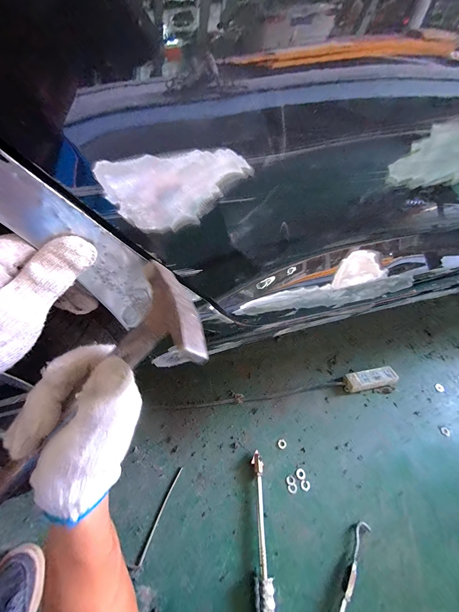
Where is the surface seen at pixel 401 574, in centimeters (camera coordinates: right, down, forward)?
(40.5, 63.3, 60.7)

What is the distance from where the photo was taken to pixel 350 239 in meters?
0.291

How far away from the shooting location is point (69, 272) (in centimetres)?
18.1

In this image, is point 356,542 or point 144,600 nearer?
point 144,600

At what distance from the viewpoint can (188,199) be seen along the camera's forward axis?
0.191 m

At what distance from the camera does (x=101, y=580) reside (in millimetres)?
214

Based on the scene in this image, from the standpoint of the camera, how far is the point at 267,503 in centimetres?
64.0

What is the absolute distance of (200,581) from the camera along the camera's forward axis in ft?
1.790

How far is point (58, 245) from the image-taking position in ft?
0.571

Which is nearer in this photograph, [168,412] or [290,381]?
[168,412]

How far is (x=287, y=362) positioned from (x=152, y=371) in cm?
43.8

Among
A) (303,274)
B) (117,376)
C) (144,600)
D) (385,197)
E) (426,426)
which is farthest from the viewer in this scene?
(426,426)

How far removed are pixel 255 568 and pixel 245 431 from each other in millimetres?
275

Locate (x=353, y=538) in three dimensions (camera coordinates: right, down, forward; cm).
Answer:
(29.4, 55.3, 61.2)

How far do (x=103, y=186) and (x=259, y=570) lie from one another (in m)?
0.756

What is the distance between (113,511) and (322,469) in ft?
1.763

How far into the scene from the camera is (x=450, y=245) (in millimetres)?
358

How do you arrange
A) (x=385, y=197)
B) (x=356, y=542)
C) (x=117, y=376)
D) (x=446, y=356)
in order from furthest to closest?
(x=446, y=356)
(x=356, y=542)
(x=385, y=197)
(x=117, y=376)

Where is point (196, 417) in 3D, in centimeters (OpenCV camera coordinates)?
(-9.5, 32.3, 74.8)

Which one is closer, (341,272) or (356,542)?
(341,272)

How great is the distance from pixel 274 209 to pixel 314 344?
78.0 cm

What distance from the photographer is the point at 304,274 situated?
0.310 meters

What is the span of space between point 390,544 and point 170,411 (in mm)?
657
